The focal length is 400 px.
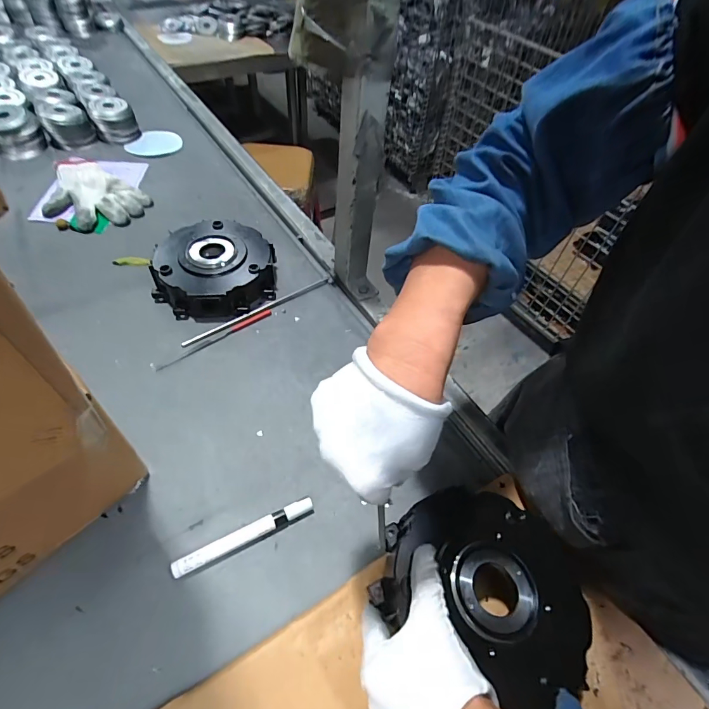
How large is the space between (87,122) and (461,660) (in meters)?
1.059

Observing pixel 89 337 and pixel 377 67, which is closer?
pixel 377 67

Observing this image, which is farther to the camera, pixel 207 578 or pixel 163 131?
pixel 163 131

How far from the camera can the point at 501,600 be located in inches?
15.15

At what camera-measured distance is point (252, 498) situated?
0.436 metres

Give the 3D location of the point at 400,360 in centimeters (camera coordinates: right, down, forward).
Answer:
(2.8, 0.4, 24.2)

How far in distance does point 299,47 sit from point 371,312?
33.1 centimetres

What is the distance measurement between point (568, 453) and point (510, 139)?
0.275 m

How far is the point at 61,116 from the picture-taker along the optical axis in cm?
77.1

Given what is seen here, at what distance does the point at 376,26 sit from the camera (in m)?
0.378

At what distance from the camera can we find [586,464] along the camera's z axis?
0.357m

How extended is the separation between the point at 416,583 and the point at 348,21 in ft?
1.646

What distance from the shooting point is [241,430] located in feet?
1.613

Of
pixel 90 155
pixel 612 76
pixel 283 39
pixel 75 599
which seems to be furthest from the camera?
pixel 283 39

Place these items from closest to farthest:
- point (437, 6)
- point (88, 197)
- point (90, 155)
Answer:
1. point (88, 197)
2. point (90, 155)
3. point (437, 6)

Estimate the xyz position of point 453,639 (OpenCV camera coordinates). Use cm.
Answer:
(7.2, 20.7, 29.3)

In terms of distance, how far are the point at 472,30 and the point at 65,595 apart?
177.2 centimetres

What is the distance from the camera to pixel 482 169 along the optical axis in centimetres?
27.0

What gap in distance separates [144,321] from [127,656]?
0.394m

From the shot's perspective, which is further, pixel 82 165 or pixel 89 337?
pixel 82 165

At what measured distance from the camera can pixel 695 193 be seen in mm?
204

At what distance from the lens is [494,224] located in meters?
0.260

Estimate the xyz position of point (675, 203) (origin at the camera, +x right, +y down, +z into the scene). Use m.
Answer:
(0.173, -0.081, 0.216)
